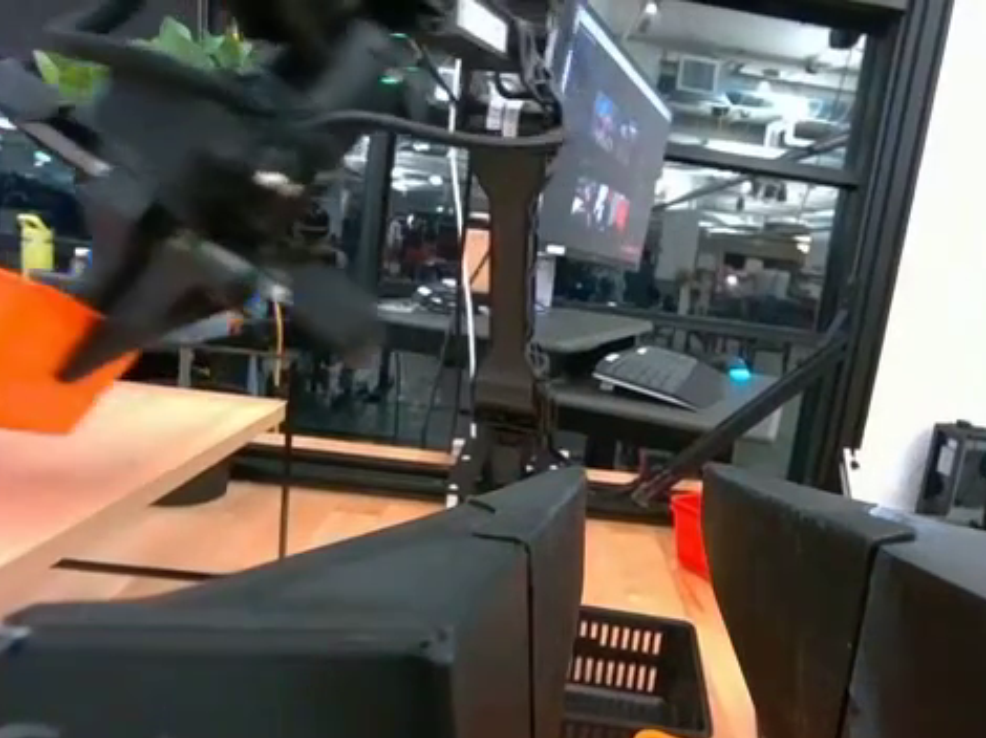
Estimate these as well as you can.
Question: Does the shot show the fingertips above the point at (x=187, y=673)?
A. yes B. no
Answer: A.

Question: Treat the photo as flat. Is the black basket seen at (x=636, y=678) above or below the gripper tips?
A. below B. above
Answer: A.

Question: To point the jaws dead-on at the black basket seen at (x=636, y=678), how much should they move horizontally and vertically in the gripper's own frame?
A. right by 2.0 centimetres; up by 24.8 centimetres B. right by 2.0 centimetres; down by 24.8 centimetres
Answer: B.

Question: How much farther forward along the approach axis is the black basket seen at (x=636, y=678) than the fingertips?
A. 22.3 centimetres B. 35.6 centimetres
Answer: A.

